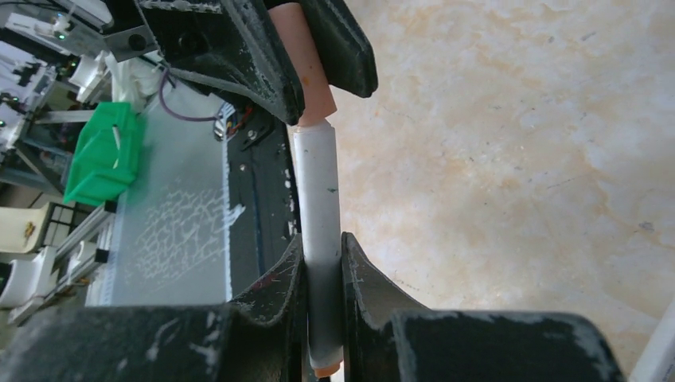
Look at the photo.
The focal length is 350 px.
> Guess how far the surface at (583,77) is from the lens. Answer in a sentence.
From where the picture was taken, the surface at (583,77) is about 25.7 centimetres away.
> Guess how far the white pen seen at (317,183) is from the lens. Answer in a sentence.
From where the picture was taken, the white pen seen at (317,183) is about 10.6 centimetres away.
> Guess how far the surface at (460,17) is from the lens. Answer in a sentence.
From where the picture was taken, the surface at (460,17) is about 34.8 centimetres away.
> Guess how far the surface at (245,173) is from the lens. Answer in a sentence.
From where the picture was taken, the surface at (245,173) is about 48.7 centimetres away.
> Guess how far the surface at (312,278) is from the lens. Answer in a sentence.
From where the picture was taken, the surface at (312,278) is about 11.1 centimetres away.
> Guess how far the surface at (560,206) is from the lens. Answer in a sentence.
From where the picture was taken, the surface at (560,206) is about 23.9 centimetres away.
